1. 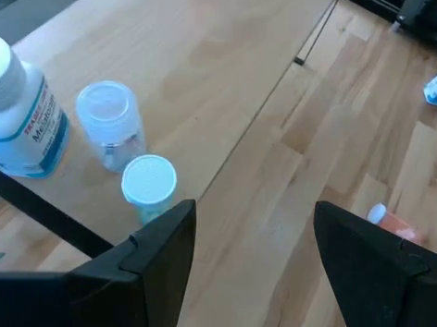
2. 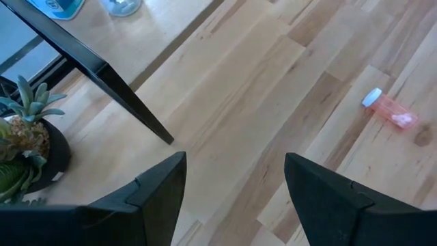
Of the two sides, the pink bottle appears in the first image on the right.
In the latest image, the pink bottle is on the right.
